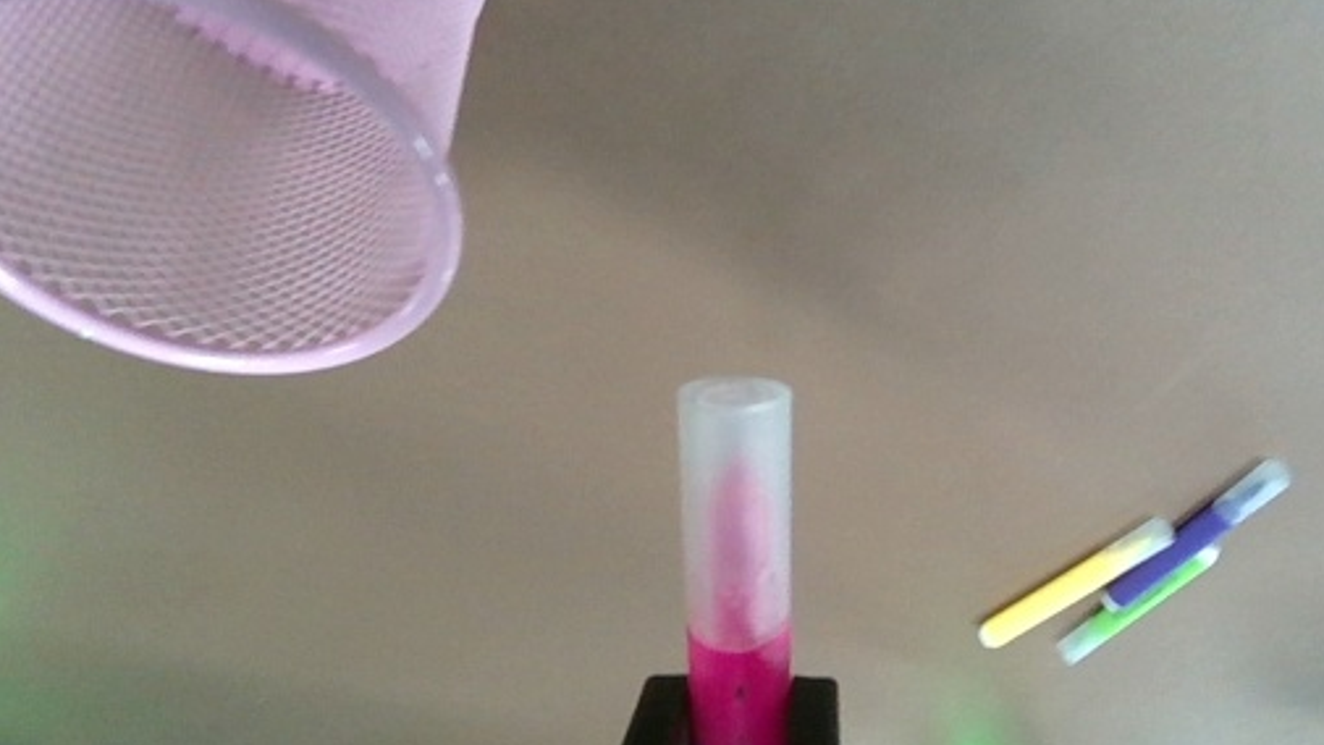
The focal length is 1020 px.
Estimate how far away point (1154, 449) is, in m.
0.455
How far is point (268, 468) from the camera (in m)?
0.395
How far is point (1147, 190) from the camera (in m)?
0.328
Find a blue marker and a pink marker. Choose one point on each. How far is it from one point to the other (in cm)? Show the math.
Blue marker: pixel (1241, 502), depth ≈ 48.8 cm
Pink marker: pixel (732, 421), depth ≈ 13.1 cm
Difference in the image plane ≈ 22.6 cm
Depth difference = 48.8 - 13.1 = 35.7 cm
Total distance = √(difference in the image plane² + depth difference²) = √(22.6² + 35.7²) = 42.3 cm
